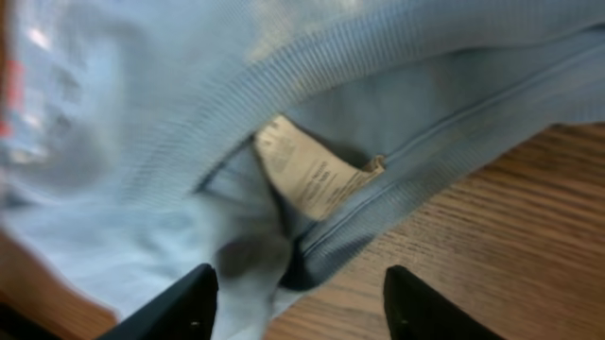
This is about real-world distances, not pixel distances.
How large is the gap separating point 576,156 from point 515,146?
0.058 feet

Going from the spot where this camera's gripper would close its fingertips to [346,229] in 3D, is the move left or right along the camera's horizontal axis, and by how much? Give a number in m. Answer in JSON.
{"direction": "right", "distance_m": 0.019}

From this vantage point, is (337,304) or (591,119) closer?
(591,119)

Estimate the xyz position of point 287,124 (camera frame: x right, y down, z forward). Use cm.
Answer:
(-0.4, -1.6, 11.4)

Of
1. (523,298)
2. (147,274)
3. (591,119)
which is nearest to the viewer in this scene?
(591,119)

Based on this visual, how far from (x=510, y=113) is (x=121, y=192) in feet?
0.509

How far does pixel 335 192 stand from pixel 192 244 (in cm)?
6.3

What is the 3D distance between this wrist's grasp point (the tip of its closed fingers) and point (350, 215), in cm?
3.6

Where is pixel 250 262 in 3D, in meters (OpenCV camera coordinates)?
(-0.019, 0.036, 0.120)

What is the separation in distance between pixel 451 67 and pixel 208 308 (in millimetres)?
105

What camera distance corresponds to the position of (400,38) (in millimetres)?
94

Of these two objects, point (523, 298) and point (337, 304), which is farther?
point (337, 304)

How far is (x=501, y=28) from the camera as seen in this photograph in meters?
0.088

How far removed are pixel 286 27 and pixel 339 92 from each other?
0.028 meters

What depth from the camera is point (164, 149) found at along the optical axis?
0.121 meters

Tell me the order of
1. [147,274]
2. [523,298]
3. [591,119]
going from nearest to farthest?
1. [591,119]
2. [523,298]
3. [147,274]

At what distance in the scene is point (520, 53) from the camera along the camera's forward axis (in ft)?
0.304

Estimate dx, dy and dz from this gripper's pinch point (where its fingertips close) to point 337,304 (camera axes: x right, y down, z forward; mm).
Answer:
(20, 37, 66)

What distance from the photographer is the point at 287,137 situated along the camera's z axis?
0.115m

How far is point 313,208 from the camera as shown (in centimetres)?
12.3

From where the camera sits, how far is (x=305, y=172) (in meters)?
0.118

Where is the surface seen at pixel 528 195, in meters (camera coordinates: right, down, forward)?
(0.084, 0.010, 0.111)

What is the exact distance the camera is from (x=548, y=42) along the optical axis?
90 mm

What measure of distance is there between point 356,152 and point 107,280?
0.145 meters

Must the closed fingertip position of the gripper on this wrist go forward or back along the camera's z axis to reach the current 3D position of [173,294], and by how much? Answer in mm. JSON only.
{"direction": "back", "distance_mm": 24}

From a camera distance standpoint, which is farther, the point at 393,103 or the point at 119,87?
the point at 119,87

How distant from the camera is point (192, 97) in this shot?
4.53 inches
